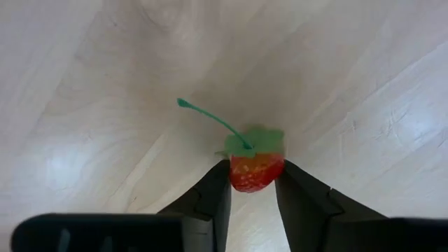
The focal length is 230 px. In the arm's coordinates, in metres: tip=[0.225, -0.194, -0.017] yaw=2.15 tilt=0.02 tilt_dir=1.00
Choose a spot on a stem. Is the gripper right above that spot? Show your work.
Stem: at (248, 147)
Spot straight below the gripper: (246, 168)
Error right in the picture ≈ 0.000 m
Error up in the picture ≈ 0.009 m
Picture right, in the arm's axes = (cos(yaw), sin(yaw)) = (cos(2.15), sin(2.15)) = (-0.547, 0.837)
Picture up, in the arm's axes = (-sin(yaw), cos(yaw)) = (-0.837, -0.547)
Move = error right × picture right + error up × picture up = 0.000 × (-0.547, 0.837) + 0.009 × (-0.837, -0.547) = (-0.008, -0.005) m
New position = tip + move = (0.225, -0.194) + (-0.008, -0.005) = (0.217, -0.199) m
Distance to move = √((-0.008)² + (-0.005)²) = 0.009 m
Lined up (within 0.02 m)? 0.009 < 0.02, so yes
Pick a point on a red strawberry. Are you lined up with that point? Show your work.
Red strawberry: at (254, 171)
Spot straight below the gripper: (246, 168)
Error right in the picture ≈ 0.002 m
Error up in the picture ≈ 0.003 m
Picture right, in the arm's axes = (cos(yaw), sin(yaw)) = (cos(2.15), sin(2.15)) = (-0.547, 0.837)
Picture up, in the arm's axes = (-sin(yaw), cos(yaw)) = (-0.837, -0.547)
Move = error right × picture right + error up × picture up = 0.002 × (-0.547, 0.837) + 0.003 × (-0.837, -0.547) = (-0.004, 0.000) m
New position = tip + move = (0.225, -0.194) + (-0.004, 0.000) = (0.221, -0.194) m
Distance to move = √((-0.004)² + 0.000²) = 0.004 m
Lined up (within 0.02 m)? 0.004 < 0.02, so yes
